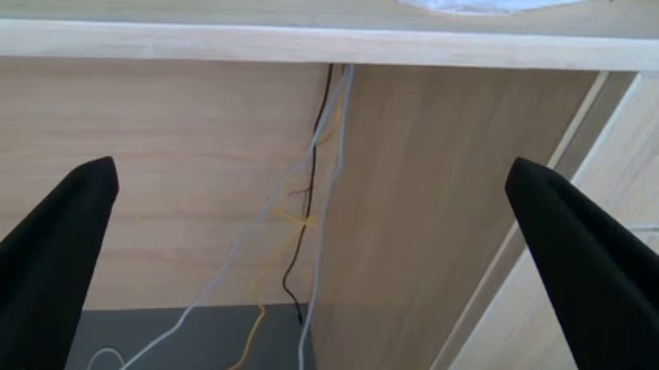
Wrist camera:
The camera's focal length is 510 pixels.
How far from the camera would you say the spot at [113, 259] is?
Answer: 106.5 cm or so.
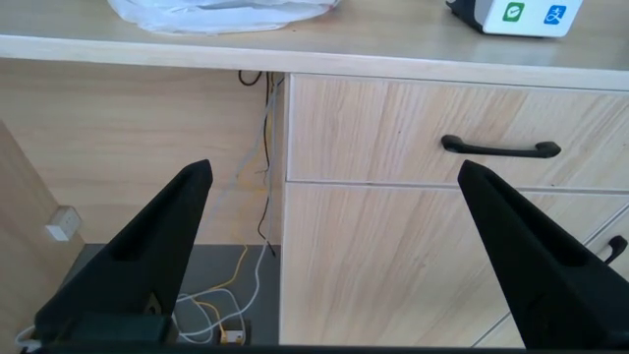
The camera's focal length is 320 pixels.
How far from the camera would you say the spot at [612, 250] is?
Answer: 48.0 cm or so.
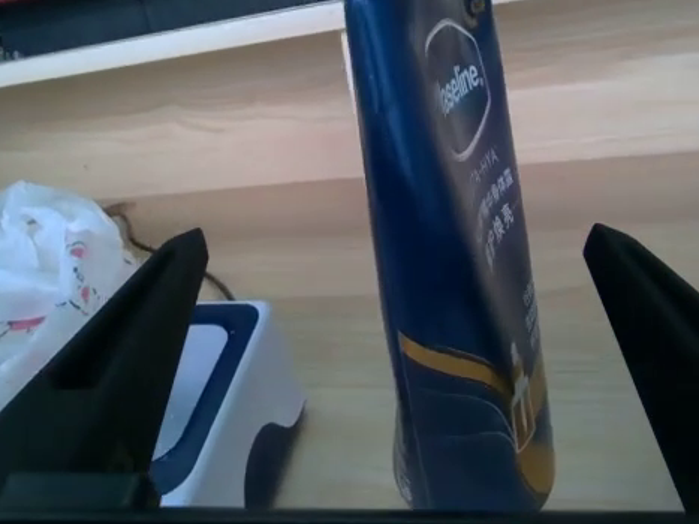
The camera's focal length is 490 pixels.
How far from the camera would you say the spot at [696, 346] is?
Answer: 8.1 cm or so.
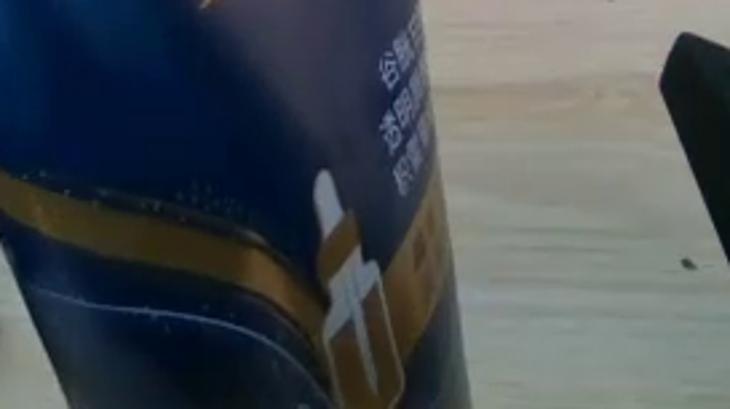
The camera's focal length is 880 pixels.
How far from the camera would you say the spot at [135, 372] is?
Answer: 8.8 cm or so.
